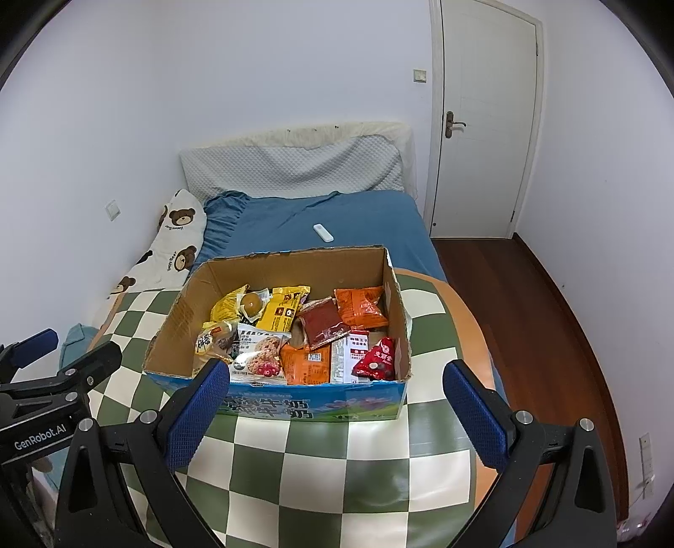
> Tell me the distance between the camera and the checkered mat near x=337, y=464.
A: 1 foot
B: 2 feet
A
> The white door near x=485, y=127 — depth?
A: 8 feet
B: 4 feet
C: 2 feet
B
> I want to know how far the box near x=177, y=321 is from the camera.
A: 2 feet
B: 11 feet
C: 5 feet
D: 1 foot
D
> Is the separation between the spot at pixel x=194, y=486 and the camera under 0.4 feet?
A: Yes
B: No
B
> the spot at pixel x=370, y=210 vs the spot at pixel x=465, y=215, which is further away
A: the spot at pixel x=370, y=210
B: the spot at pixel x=465, y=215
B
